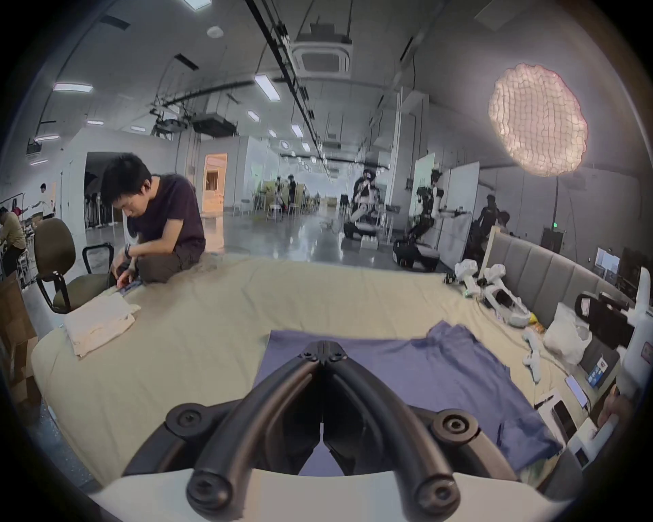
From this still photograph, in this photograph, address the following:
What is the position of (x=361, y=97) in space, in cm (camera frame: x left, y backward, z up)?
(-114.3, -482.5, 548.1)

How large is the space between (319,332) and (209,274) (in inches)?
21.80

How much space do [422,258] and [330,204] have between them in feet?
15.300

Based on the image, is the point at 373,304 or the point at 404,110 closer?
the point at 373,304

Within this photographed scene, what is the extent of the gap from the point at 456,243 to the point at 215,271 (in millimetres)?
3160

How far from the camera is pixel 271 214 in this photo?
18.489 ft

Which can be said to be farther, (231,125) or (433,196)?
(231,125)

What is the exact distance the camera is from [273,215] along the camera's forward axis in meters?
5.421

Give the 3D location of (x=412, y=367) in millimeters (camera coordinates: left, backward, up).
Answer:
(-209, -396, -260)

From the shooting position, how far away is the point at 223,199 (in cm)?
610.4

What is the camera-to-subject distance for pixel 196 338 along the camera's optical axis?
391mm

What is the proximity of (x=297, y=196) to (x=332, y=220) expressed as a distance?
162.0 centimetres

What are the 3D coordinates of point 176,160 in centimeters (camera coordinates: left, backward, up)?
(541.9, -492.4, 363.9)

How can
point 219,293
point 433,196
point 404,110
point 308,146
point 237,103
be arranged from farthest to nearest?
1. point 308,146
2. point 237,103
3. point 404,110
4. point 433,196
5. point 219,293

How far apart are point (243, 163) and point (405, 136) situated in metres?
5.450

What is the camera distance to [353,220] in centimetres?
405.6

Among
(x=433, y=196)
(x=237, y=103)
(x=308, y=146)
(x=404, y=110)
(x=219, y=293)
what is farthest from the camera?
(x=308, y=146)

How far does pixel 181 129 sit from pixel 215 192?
2887 mm

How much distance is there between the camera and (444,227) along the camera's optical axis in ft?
10.098

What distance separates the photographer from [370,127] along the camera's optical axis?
6.054 m

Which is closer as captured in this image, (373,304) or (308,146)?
(373,304)

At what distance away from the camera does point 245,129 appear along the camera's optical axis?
5.681 meters

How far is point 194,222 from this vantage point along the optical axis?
76.9 centimetres
